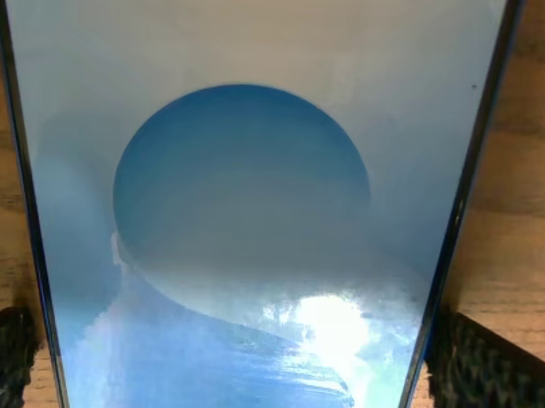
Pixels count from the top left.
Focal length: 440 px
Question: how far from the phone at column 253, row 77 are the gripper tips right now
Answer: 5.8 cm

